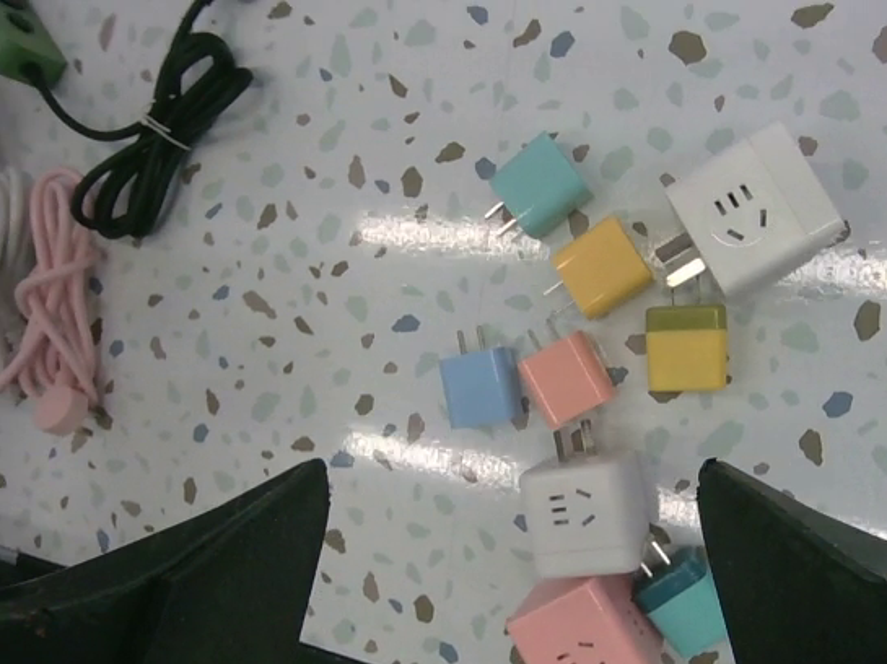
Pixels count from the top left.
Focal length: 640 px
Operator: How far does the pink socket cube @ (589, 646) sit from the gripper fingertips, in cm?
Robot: 21.1
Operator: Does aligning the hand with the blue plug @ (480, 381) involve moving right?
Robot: no
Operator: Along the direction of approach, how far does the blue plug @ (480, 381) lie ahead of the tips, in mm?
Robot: 162
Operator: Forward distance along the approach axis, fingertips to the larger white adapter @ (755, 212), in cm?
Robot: 16.6
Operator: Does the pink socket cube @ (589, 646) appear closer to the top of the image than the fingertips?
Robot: no
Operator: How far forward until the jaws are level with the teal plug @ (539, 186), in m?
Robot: 0.231
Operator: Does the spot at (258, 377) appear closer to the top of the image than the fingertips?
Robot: yes
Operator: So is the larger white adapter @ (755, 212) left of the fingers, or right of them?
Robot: right
